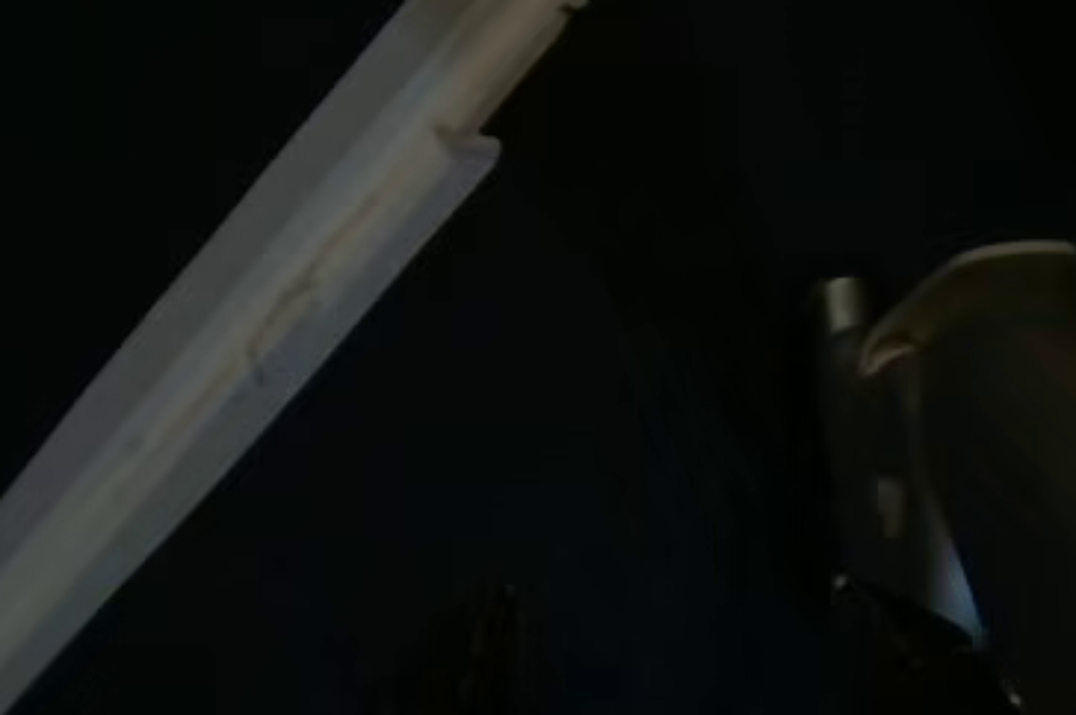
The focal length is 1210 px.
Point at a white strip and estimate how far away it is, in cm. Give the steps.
Pixel: (388, 158)
Edges: (153, 310), (276, 412)
Apparent size = √((276 - 153)² + (412 - 310)²) = 160 px
Real size ≈ 7.7 cm
Distance from the camera = focal length × real size / apparent size = 1210 × 7.7 / 160 = 58.2 cm
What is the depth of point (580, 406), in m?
0.630
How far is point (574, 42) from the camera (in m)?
0.579
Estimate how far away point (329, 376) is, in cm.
61.3
